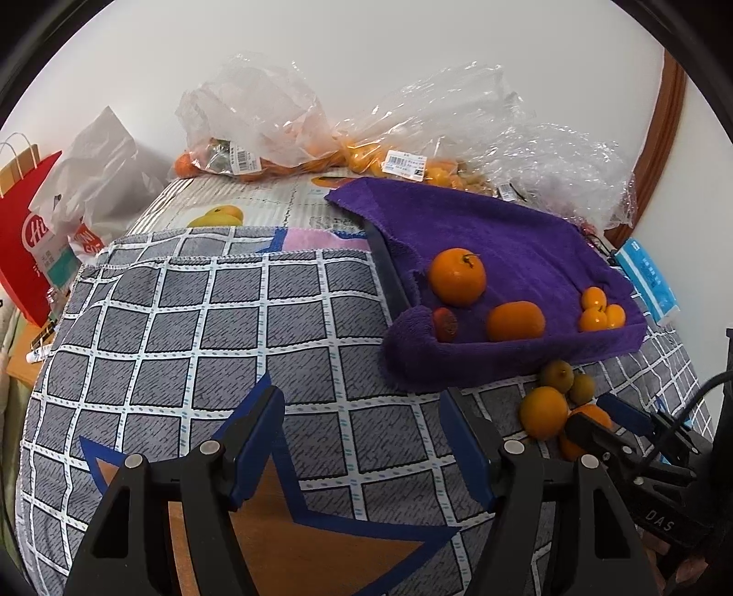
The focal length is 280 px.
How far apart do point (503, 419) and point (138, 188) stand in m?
0.535

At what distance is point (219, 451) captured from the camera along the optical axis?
0.226 ft

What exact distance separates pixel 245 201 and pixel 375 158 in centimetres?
19.0

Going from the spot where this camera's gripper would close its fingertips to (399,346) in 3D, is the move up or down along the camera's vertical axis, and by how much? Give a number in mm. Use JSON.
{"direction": "up", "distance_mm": 21}

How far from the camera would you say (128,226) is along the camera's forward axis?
12.12 inches

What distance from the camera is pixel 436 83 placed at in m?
0.273

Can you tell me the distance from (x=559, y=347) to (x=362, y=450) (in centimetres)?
14.5

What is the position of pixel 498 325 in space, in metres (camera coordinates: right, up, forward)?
(0.088, -0.004, 0.166)

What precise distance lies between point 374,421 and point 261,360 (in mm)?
72

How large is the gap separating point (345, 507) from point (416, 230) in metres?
0.242

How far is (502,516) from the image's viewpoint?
0.047m

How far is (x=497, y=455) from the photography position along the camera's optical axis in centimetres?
6.9

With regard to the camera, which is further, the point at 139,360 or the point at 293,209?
the point at 293,209

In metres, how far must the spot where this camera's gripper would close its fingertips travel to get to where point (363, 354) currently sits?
0.037

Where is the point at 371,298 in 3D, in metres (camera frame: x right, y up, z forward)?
(0.007, 0.015, 0.199)

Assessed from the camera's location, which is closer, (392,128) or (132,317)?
(132,317)

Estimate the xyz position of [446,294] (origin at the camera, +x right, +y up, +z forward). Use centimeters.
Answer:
(5.9, 1.7, 19.1)

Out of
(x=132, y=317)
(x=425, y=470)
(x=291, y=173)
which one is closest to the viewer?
(x=425, y=470)

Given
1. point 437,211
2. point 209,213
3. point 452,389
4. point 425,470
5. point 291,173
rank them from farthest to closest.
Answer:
point 291,173 → point 437,211 → point 209,213 → point 425,470 → point 452,389

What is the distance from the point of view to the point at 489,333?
17.5cm

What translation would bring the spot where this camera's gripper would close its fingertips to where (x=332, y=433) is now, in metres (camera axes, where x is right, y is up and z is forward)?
(-0.015, -0.023, 0.003)

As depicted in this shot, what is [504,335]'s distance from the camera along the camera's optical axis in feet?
0.535

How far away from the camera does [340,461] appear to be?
125mm

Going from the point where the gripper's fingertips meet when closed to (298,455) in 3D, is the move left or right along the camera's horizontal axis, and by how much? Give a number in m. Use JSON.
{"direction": "left", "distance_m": 0.030}

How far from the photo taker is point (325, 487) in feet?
0.379

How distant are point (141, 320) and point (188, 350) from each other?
5.2 cm

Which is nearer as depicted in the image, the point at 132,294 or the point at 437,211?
the point at 132,294
